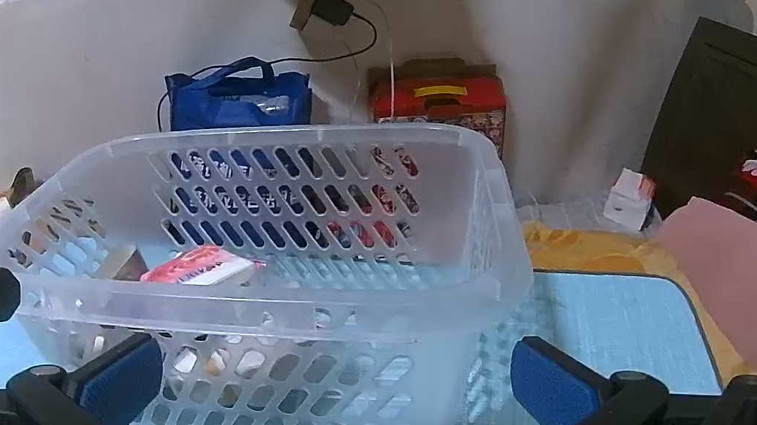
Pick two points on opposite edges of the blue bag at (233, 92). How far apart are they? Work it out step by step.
Physical span ~ 24.9 cm
Endpoints: (168, 96), (310, 89)
Span in the image = sqrt((310 - 168)**2 + (96 - 89)**2) = 142 px
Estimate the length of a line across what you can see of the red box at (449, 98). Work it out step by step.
Physical span ~ 27.4 cm
Endpoints: (371, 77), (506, 114)
Span in the image = sqrt((506 - 371)**2 + (114 - 77)**2) = 140 px
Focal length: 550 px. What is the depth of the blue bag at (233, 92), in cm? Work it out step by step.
Distance from the camera = focal length * physical span / span in the image = 550 * 24.9 / 142 = 96.4 cm
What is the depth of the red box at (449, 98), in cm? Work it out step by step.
Distance from the camera = focal length * physical span / span in the image = 550 * 27.4 / 140 = 107.6 cm
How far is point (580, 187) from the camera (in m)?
1.201
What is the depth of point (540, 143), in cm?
113.6
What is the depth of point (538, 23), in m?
1.006
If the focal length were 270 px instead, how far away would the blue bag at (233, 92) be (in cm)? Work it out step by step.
Distance from the camera = focal length * physical span / span in the image = 270 * 24.9 / 142 = 47.3 cm
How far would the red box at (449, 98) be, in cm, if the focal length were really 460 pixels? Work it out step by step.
Distance from the camera = focal length * physical span / span in the image = 460 * 27.4 / 140 = 90.0 cm
